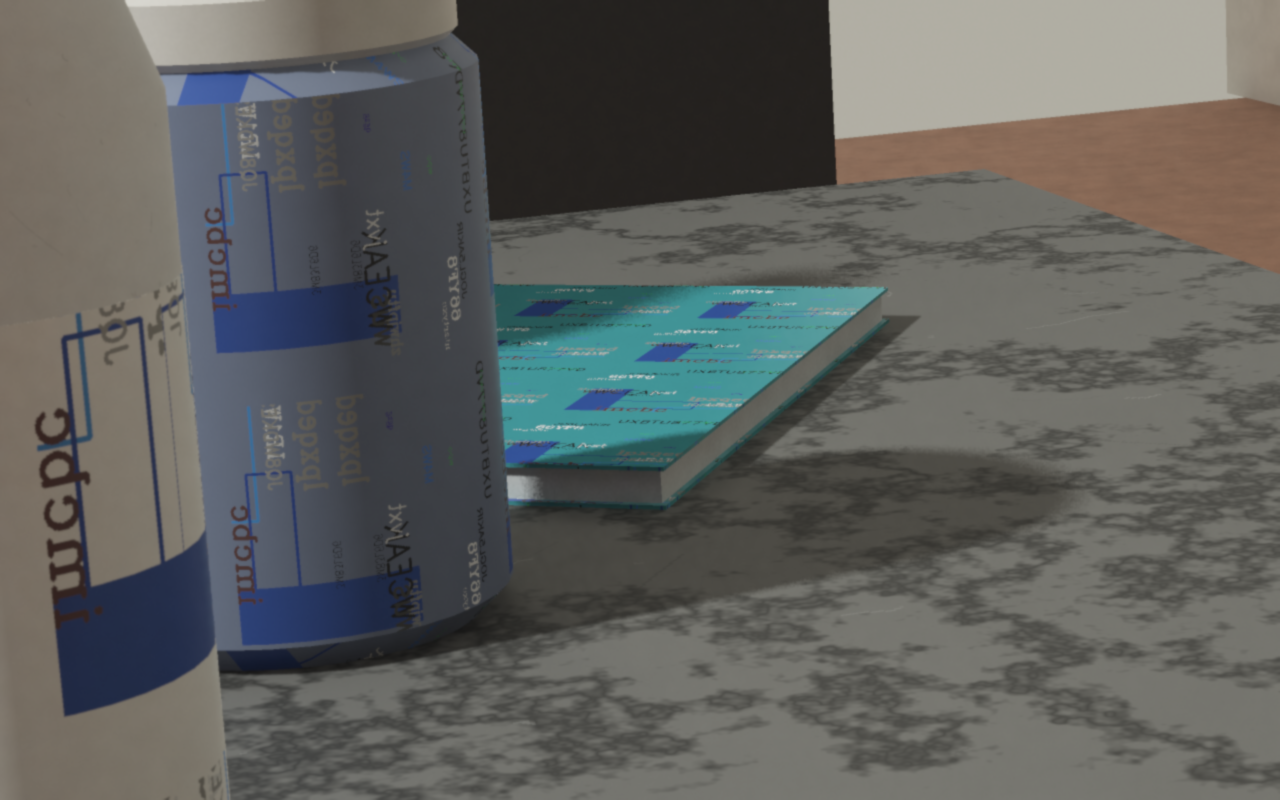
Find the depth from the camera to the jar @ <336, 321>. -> Somewhere near 622 mm.
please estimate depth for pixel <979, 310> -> Looks like 933 mm.
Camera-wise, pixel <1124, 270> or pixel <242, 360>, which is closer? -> Pixel <242, 360>, by the look of it.
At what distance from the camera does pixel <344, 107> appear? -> The depth is 615 mm.
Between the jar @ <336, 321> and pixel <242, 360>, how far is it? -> ~19 mm
